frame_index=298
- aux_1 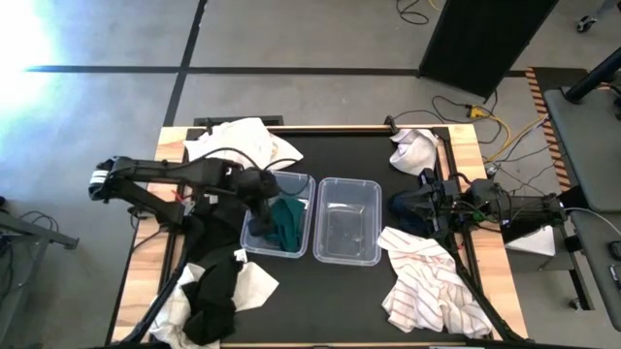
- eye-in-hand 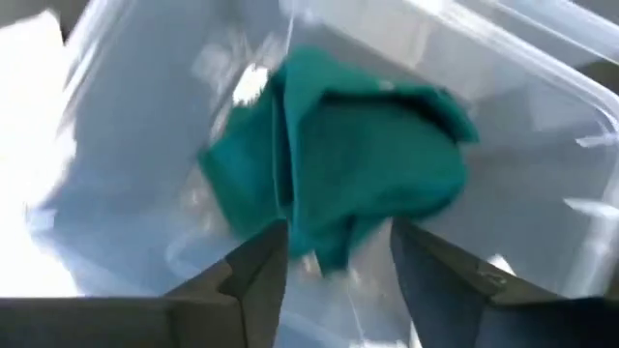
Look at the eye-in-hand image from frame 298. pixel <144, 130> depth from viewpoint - 27.4 cm
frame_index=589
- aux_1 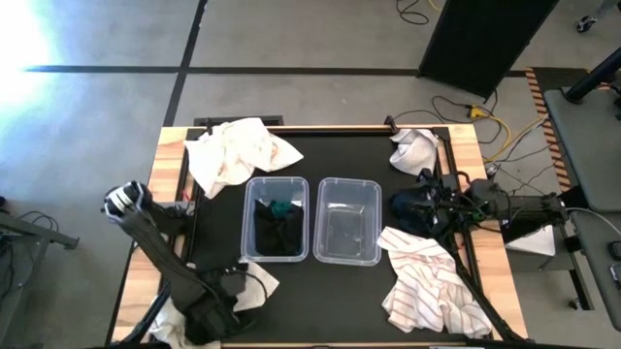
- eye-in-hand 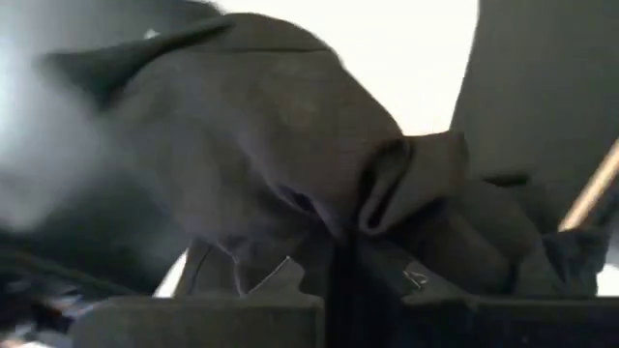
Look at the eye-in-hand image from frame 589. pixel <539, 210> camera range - 18.7 cm
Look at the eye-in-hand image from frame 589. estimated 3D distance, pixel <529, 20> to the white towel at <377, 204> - 13.8 cm
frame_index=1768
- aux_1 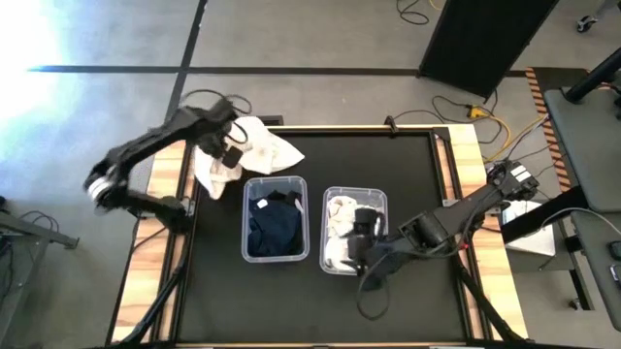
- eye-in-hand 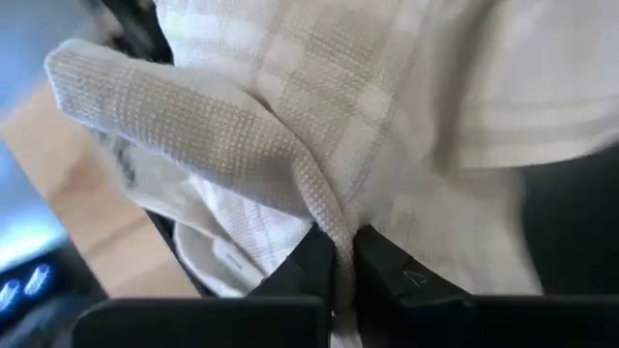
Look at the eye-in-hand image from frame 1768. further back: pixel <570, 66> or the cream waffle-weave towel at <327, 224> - Pixel <570, 66>
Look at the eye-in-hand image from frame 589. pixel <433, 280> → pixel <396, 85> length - 13.1 cm
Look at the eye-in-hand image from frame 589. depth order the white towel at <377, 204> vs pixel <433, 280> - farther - The white towel at <377, 204>
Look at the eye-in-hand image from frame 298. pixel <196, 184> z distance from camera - 26.9 cm
